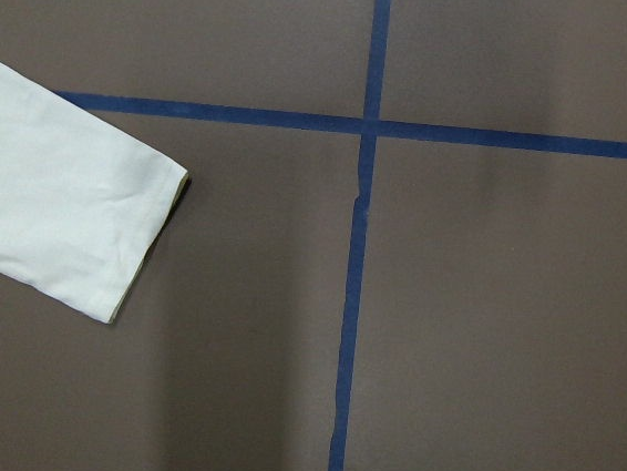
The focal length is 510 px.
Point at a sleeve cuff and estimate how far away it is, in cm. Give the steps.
Location: (78, 225)
Edge pixels: (11, 277), (96, 118)
Size in pixels = √((96 − 11)² + (277 − 118)²) = 180 px
True size ≈ 12.0 cm
Distance from the camera = focal length × true size / size in pixels = 510 × 12.0 / 180 = 34.0 cm
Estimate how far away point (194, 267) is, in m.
0.335
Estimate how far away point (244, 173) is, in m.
0.328
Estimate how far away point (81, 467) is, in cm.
34.7
